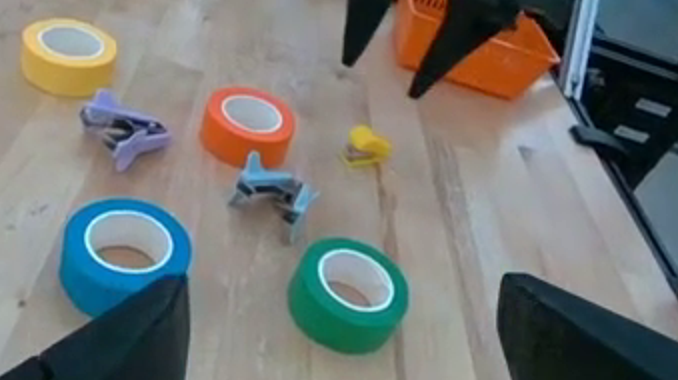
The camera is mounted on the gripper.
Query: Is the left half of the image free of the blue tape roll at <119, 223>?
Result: no
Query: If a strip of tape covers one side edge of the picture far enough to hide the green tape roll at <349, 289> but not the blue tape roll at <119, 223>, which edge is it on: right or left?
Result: right
